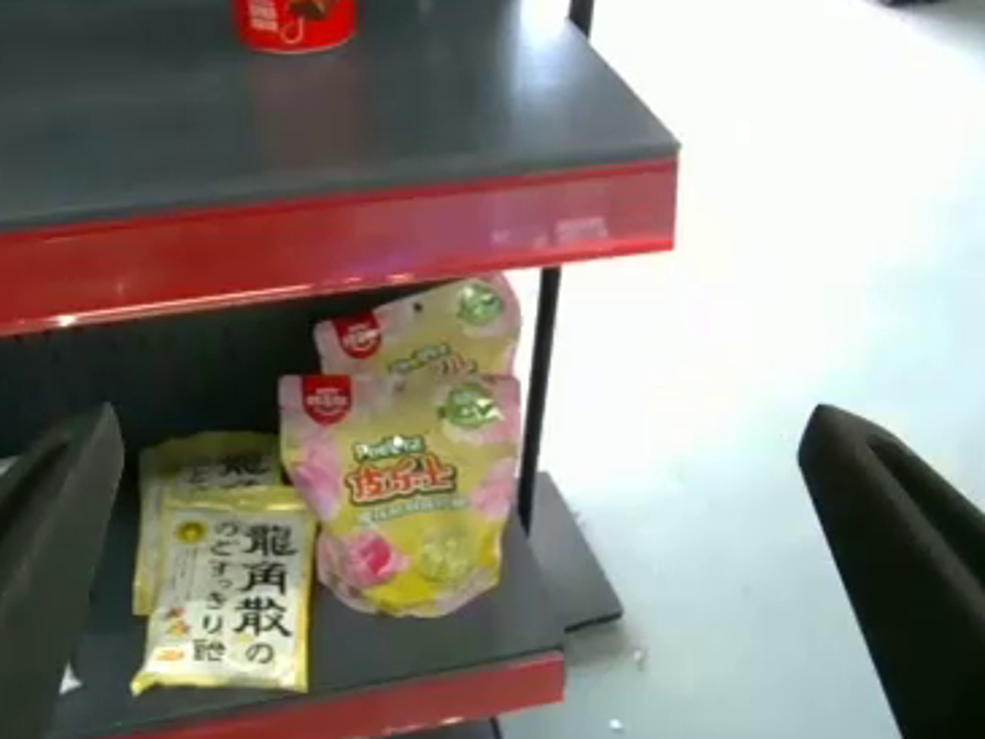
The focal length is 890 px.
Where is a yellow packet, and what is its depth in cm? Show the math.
Position in the image: (225, 627)
Opposite edges: (157, 587), (308, 595)
Apparent size = √((308 - 157)² + (595 - 587)²) = 151 px
Physical size ≈ 12.2 cm
Depth = focal length · physical size / apparent size = 890 · 12.2 / 151 = 71.9 cm
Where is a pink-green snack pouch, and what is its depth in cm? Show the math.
Position in the image: (400, 443)
Opposite edges: (303, 496), (514, 496)
Apparent size = 514 - 303 = 211 px
Physical size ≈ 15.9 cm
Depth = focal length · physical size / apparent size = 890 · 15.9 / 211 = 67.1 cm
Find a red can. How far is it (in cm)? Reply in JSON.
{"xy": [298, 31], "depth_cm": 46.7}
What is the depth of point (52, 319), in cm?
36.4
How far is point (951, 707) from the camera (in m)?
0.092
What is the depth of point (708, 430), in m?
1.632
